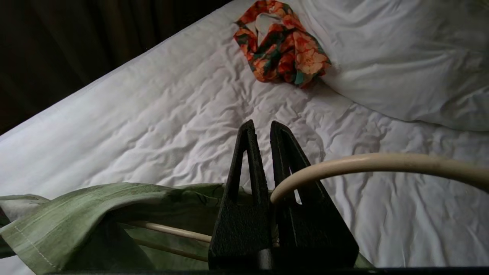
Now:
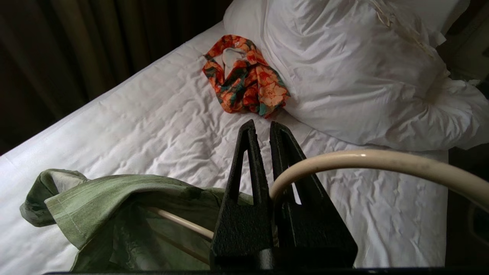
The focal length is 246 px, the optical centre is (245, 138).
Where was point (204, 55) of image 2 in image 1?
[236, 22]
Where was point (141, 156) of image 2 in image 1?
[170, 122]
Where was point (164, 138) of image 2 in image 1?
[193, 105]
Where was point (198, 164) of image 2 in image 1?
[228, 133]
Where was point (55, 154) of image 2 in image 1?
[84, 116]
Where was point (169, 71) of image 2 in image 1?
[199, 38]
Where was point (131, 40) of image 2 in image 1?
[159, 11]
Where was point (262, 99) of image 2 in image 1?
[299, 66]
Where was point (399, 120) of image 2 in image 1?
[458, 93]
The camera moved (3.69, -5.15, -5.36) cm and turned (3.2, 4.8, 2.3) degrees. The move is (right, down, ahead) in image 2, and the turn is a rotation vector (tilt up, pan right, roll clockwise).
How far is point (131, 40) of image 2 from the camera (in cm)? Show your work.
In image 1: (159, 11)
Lens distortion: small
With the camera's turn undone = (159, 11) rotated by (-3.2, -4.8, -2.3) degrees = (133, 28)
Shift in y = 28 - 40 = -12 px
Pixels from centre = 28 - 138 = -110 px
Depth = (focal length * move down - pixels from centre * move ahead) / shift = (246 * (-5.15) - (-110) * (-5.36)) / (-12) = (-1266.9 - 589.6) / (-12) = -1856.5 / (-12) = 154.7 cm
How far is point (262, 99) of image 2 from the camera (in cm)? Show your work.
In image 1: (299, 66)
Lens distortion: small
With the camera's turn undone = (299, 66) rotated by (-3.2, -4.8, -2.3) degrees = (275, 80)
Shift in y = 80 - 99 = -19 px
Pixels from centre = 80 - 138 = -58 px
Depth = (focal length * move down - pixels from centre * move ahead) / shift = (246 * (-5.15) - (-58) * (-5.36)) / (-19) = (-1266.9 - 310.88) / (-19) = -1577.78 / (-19) = 83.0 cm
